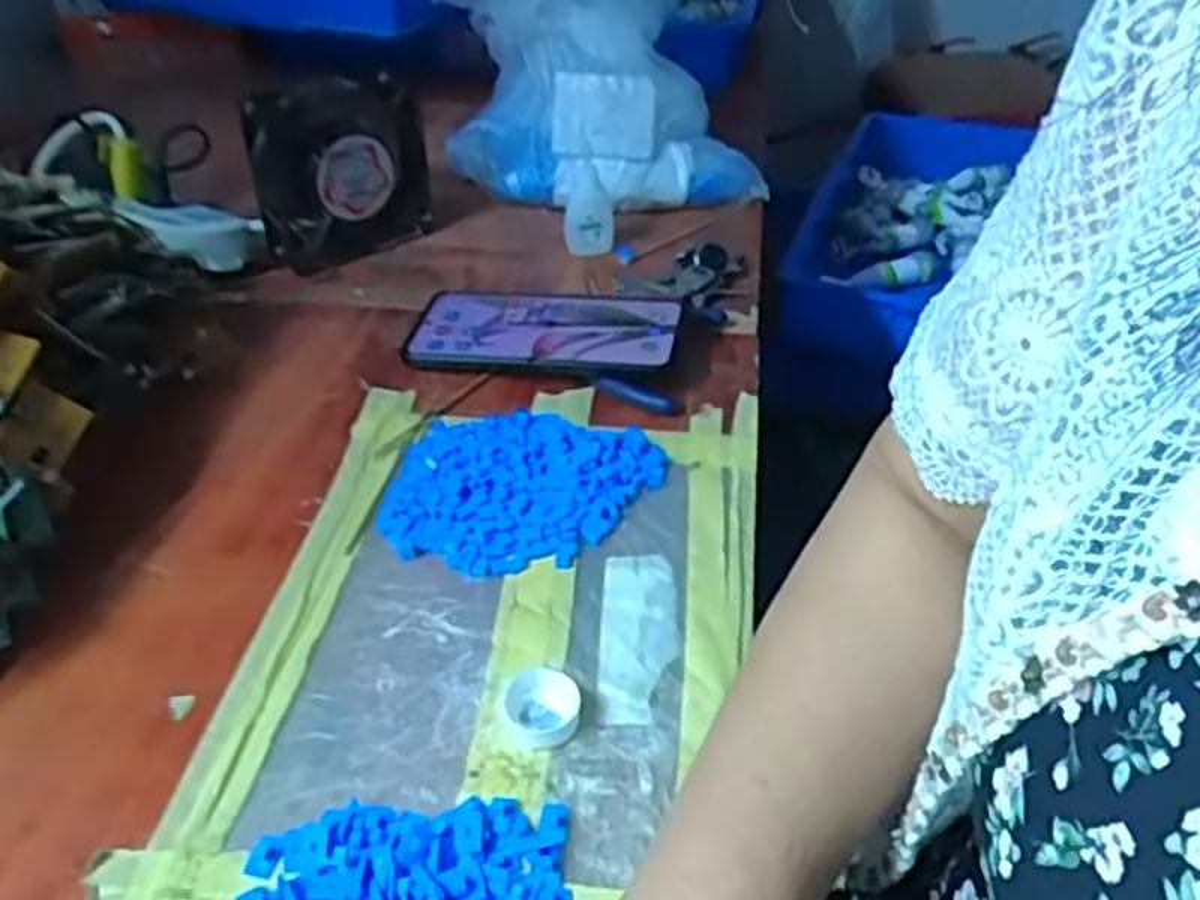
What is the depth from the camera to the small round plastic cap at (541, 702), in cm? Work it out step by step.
Opposite edges: (540, 666), (540, 749)
Actual size across the line of sight ≈ 3.3 cm
Size in pixels = 749 − 666 = 83 px
Focal length ≈ 980 px
Depth = focal length × actual size ÷ size in pixels = 980 × 3.3 ÷ 83 = 39.0 cm
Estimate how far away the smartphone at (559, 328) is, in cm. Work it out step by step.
Opposite edges: (410, 331), (676, 340)
Actual size across the line of sight ≈ 16.6 cm
Size in pixels = √((676 − 410)² + (340 − 331)²) = 266 px
Depth = focal length × actual size ÷ size in pixels = 980 × 16.6 ÷ 266 = 61.2 cm
